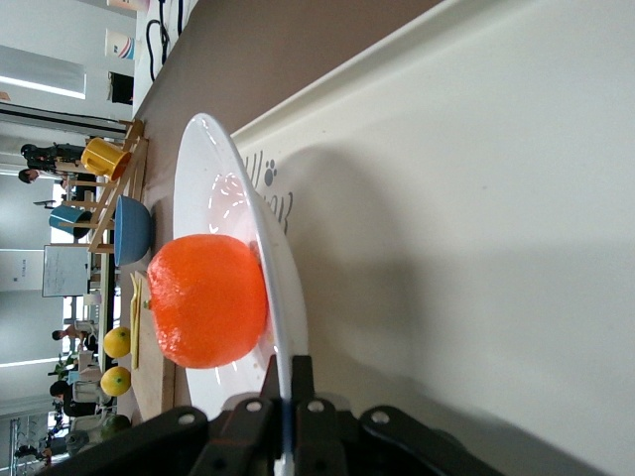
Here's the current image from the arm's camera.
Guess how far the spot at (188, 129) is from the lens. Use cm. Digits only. 22.4
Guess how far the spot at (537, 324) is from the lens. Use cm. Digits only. 11.1
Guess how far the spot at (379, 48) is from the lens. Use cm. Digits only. 16.8
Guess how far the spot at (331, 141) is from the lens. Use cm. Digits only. 20.8
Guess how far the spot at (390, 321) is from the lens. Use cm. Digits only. 16.4
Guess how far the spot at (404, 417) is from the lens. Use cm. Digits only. 11.1
